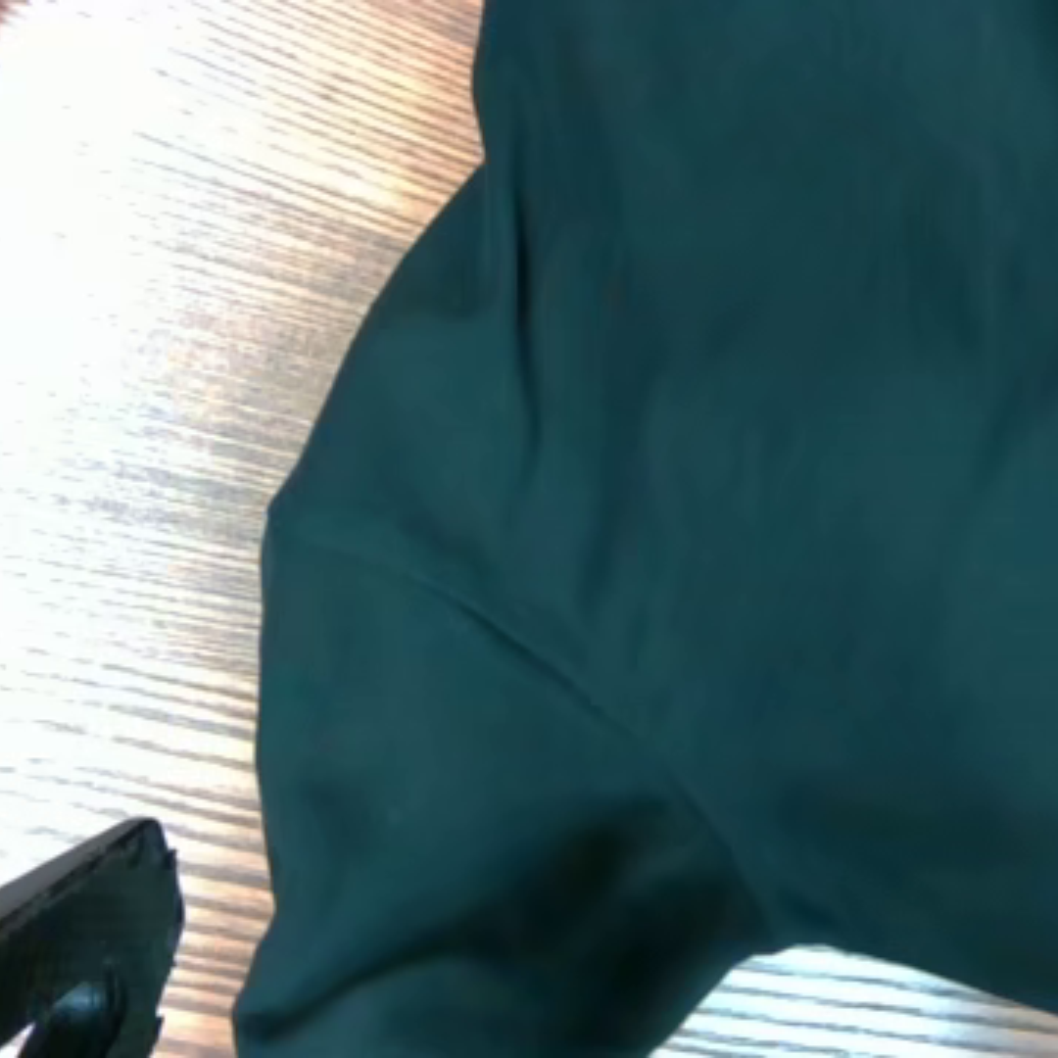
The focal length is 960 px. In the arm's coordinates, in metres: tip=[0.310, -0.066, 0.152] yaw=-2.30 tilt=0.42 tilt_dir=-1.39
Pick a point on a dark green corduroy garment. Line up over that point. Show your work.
Dark green corduroy garment: at (927, 498)
Going straight down, the gripper lands at: (470, 581)
Error right in the image: about 0.137 m
Error up in the image: about 0.019 m
Image right, in the arm's axes = (cos(yaw), sin(yaw)) = (cos(-2.30), sin(-2.30)) = (-0.666, -0.746)
Image up, in the arm's axes = (-sin(yaw), cos(yaw)) = (0.746, -0.666)
Move = error right * image right + error up * image up = 0.137 * (-0.666, -0.746) + 0.019 * (0.746, -0.666) = (-0.077, -0.115) m
Goal = tip + move = (0.310, -0.066) + (-0.077, -0.115) = (0.233, -0.181) m
Distance to move = sqrt((-0.077)^2 + (-0.115)^2) = 0.138 m
Lined up before moving (within 0.02 m)? 0.138 >= 0.02, so no
